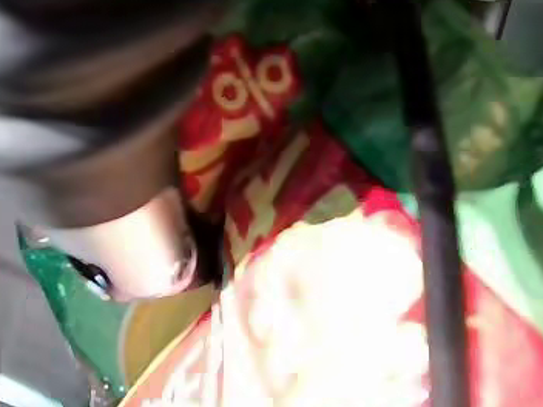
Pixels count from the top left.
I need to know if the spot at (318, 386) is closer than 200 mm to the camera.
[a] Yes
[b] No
[a] Yes
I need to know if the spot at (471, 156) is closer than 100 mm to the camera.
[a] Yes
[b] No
[a] Yes
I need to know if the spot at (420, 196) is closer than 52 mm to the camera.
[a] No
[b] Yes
[a] No
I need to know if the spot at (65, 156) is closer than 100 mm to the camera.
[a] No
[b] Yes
[b] Yes
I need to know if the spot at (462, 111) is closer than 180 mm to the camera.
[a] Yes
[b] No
[a] Yes
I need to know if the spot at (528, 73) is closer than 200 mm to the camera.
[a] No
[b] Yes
[b] Yes
